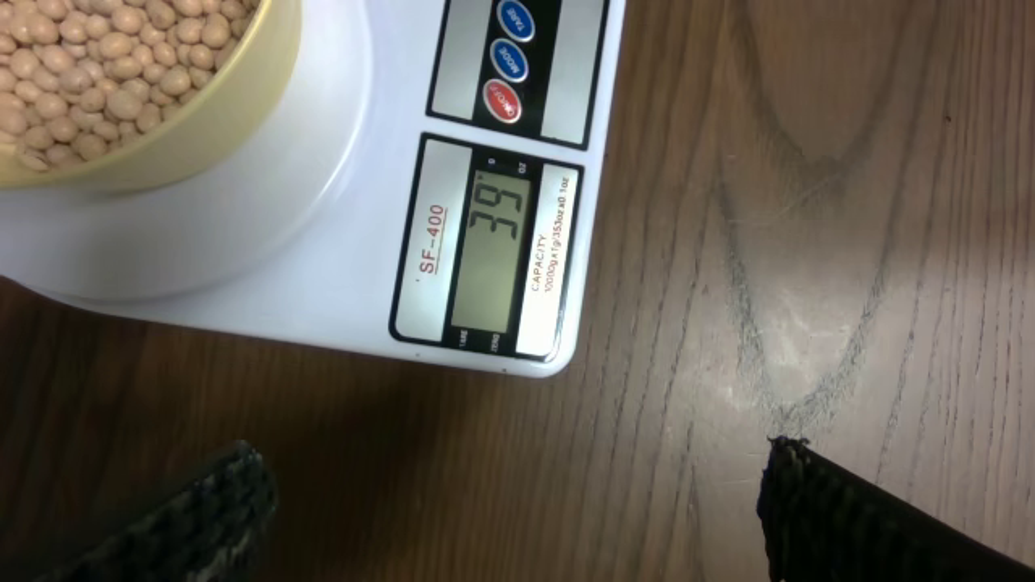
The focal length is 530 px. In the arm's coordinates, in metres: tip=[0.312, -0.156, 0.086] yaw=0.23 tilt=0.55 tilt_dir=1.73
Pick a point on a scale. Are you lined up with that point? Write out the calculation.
Scale: at (382, 235)
Going straight down, the gripper lands at: (506, 407)
Offset right in the image ~ -0.040 m
Offset up in the image ~ 0.057 m
Image right, in the arm's axes = (cos(yaw), sin(yaw)) = (cos(0.23), sin(0.23)) = (0.974, 0.228)
Image up, in the arm's axes = (-sin(yaw), cos(yaw)) = (-0.228, 0.974)
Move = offset right * image right + offset up * image up = -0.040 * (0.974, 0.228) + 0.057 * (-0.228, 0.974) = (-0.052, 0.046) m
Target = tip + move = (0.312, -0.156) + (-0.052, 0.046) = (0.260, -0.110) m
Distance to move = sqrt((-0.052)**2 + 0.046**2) = 0.069 m
Lined up (within 0.02 m)? 0.069 >= 0.02, so no
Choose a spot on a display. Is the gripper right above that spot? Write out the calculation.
Display: at (494, 231)
Going straight down, the gripper lands at: (506, 407)
Offset right in the image ~ -0.006 m
Offset up in the image ~ 0.060 m
Image right, in the arm's axes = (cos(yaw), sin(yaw)) = (cos(0.23), sin(0.23)) = (0.974, 0.228)
Image up, in the arm's axes = (-sin(yaw), cos(yaw)) = (-0.228, 0.974)
Move = offset right * image right + offset up * image up = -0.006 * (0.974, 0.228) + 0.060 * (-0.228, 0.974) = (-0.020, 0.057) m
Target = tip + move = (0.312, -0.156) + (-0.020, 0.057) = (0.292, -0.099) m
Distance to move = sqrt((-0.020)**2 + 0.057**2) = 0.060 m
Lined up (within 0.02 m)? 0.060 >= 0.02, so no
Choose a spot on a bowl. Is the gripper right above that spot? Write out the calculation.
Bowl: at (217, 120)
Going straight down, the gripper lands at: (506, 407)
Offset right in the image ~ -0.068 m
Offset up in the image ~ 0.073 m
Image right, in the arm's axes = (cos(yaw), sin(yaw)) = (cos(0.23), sin(0.23)) = (0.974, 0.228)
Image up, in the arm's axes = (-sin(yaw), cos(yaw)) = (-0.228, 0.974)
Move = offset right * image right + offset up * image up = -0.068 * (0.974, 0.228) + 0.073 * (-0.228, 0.974) = (-0.083, 0.056) m
Target = tip + move = (0.312, -0.156) + (-0.083, 0.056) = (0.229, -0.100) m
Distance to move = sqrt((-0.083)**2 + 0.056**2) = 0.100 m
Lined up (within 0.02 m)? 0.100 >= 0.02, so no
